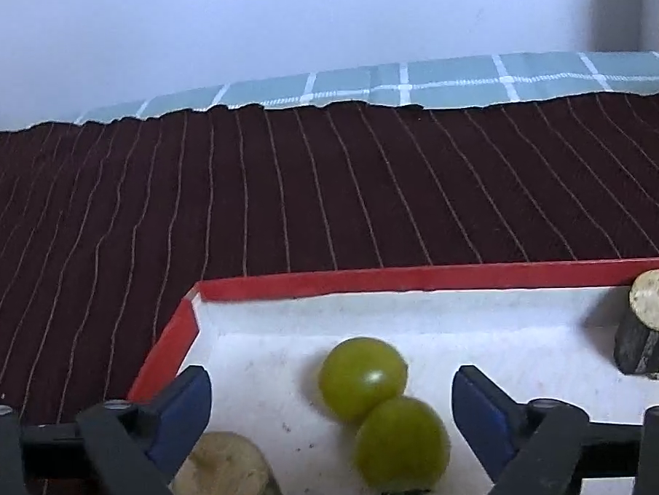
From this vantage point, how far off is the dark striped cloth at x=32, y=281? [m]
Its depth is about 0.324 metres.
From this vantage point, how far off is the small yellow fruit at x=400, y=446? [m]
Its depth is about 0.172 metres.
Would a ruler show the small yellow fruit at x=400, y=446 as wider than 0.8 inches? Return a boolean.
True
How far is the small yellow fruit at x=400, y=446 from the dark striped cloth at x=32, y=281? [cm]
That's roughly 27.2 centimetres.
